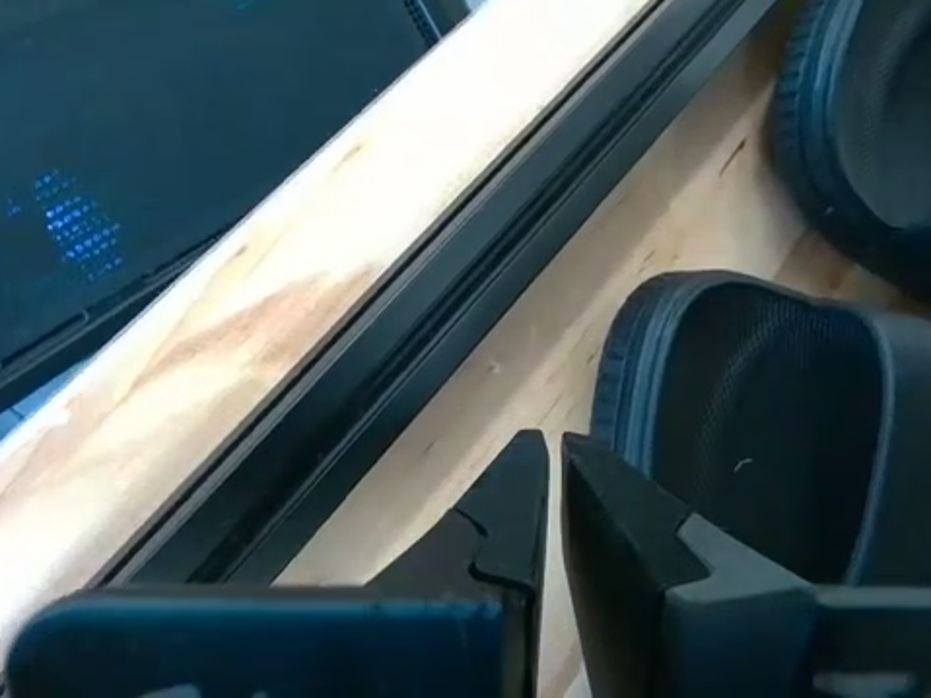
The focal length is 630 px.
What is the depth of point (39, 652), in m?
0.036
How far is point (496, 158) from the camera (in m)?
0.150
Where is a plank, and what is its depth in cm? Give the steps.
Position in the image: (20, 535)
Edge pixels: (190, 270), (290, 371)
Size in the image = sqrt((290 - 190)^2 + (371 - 270)^2) = 142 px
Real size ≈ 2.8 cm
Distance from the camera = focal length * real size / size in the image = 630 * 2.8 / 142 = 12.4 cm
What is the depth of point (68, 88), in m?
0.404
